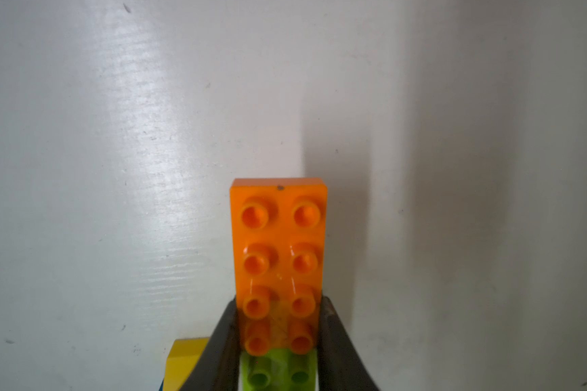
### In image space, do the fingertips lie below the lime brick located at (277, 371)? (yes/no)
No.

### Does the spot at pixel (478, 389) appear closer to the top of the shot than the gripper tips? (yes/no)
No.

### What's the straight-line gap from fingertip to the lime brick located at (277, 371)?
About 20mm from the lime brick located at (277, 371).

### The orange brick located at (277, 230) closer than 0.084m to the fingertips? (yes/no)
Yes.

